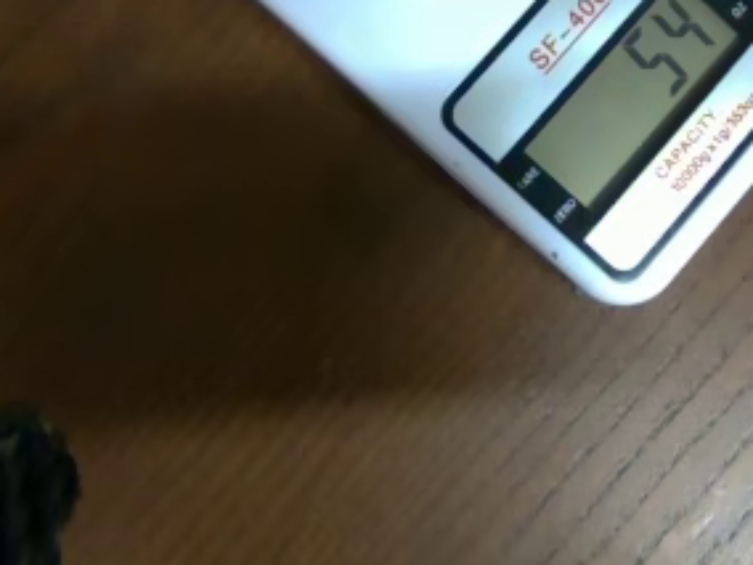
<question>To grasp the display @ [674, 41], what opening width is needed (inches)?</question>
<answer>About 0.7 in across.</answer>
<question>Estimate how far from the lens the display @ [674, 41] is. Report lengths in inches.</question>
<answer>Looks like 7.4 in.</answer>
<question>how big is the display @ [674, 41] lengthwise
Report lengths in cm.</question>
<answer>Roughly 5.1 cm at its longest.</answer>
